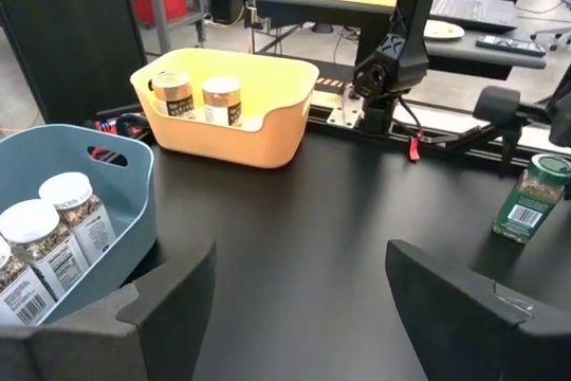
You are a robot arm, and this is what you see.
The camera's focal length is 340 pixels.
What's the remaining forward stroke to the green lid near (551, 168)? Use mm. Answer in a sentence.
Along where the gripper points, the separation between its tips and the green lid near (551, 168) is 269 millimeters.
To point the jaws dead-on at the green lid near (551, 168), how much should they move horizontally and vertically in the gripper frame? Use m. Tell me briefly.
Move 0.301 meters to the right and 0.047 meters down.
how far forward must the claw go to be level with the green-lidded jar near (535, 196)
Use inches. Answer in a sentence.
Along where the gripper points, the separation between its tips and the green-lidded jar near (535, 196) is 10.7 inches.
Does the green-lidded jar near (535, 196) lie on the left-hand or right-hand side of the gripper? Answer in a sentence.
Aligning the TCP with the green-lidded jar near (535, 196) requires a shift to the right.
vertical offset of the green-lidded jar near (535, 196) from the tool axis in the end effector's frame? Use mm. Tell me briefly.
Go 81 millimeters down.
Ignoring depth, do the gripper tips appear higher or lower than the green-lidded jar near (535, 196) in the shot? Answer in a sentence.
In the shot, the gripper tips appear lower than the green-lidded jar near (535, 196).
